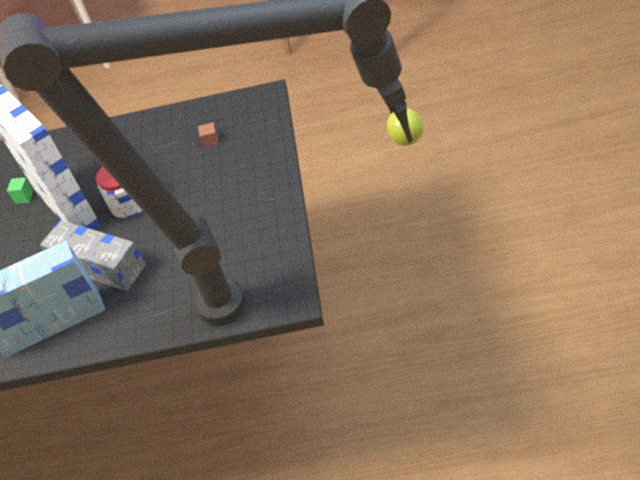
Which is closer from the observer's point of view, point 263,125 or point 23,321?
point 23,321

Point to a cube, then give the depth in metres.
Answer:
[208,135], 1.845 metres

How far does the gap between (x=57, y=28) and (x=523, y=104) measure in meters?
1.98

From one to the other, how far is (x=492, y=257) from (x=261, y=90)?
2.805ft

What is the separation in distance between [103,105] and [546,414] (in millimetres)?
2012

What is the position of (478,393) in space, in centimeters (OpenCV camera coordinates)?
(40.6, 39.3, 209.4)

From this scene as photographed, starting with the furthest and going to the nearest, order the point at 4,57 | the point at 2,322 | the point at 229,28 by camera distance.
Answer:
the point at 2,322 > the point at 229,28 > the point at 4,57

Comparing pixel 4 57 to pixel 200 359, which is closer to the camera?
pixel 4 57

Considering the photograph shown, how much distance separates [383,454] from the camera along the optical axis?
2.03m

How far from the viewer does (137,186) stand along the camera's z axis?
4.110ft

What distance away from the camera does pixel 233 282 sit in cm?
155.6

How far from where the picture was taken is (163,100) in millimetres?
3088

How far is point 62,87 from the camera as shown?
42.99 inches

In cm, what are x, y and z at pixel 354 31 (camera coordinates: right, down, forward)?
(4.9, -29.7, 116.7)

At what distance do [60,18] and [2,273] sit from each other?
7.827ft

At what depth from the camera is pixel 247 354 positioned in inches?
90.16

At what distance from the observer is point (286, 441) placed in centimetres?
209.9

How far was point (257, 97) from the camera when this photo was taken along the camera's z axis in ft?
6.40
